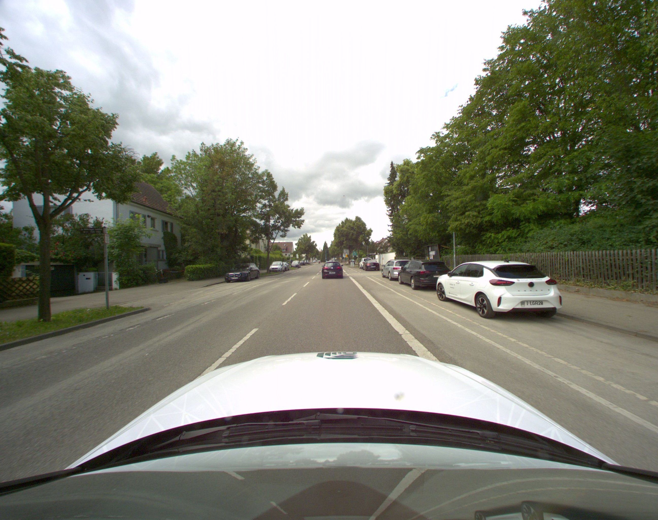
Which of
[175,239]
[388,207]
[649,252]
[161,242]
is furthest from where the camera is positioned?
[388,207]

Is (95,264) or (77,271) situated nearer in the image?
(77,271)

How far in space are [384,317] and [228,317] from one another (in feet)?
14.1

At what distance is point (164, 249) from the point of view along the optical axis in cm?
2500

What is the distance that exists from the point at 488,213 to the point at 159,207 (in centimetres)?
2833

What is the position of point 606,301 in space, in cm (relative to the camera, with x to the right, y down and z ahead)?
(783, 122, 705)

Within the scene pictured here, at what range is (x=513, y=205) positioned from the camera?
517 inches

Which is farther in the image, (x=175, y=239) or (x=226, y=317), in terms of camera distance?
(x=175, y=239)

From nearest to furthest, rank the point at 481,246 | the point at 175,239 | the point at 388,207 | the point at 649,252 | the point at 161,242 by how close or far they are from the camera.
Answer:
the point at 649,252, the point at 481,246, the point at 161,242, the point at 175,239, the point at 388,207

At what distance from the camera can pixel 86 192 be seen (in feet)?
23.7

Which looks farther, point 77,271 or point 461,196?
point 77,271

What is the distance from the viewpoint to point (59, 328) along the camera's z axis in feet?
19.7

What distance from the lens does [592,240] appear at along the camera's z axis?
864cm

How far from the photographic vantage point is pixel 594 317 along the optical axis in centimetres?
576

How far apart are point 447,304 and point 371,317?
3232 mm

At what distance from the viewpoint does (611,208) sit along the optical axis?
9.64 meters

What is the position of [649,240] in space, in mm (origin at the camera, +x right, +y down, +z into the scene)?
(8577, -475, 6683)

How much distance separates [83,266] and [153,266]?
383 centimetres

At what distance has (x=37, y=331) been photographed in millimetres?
5851

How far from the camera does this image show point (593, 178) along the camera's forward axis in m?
10.9

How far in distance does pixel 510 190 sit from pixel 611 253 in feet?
22.5

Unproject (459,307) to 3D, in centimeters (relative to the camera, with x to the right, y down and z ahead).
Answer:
(390, 151, 764)

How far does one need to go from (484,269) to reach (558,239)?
5.80m
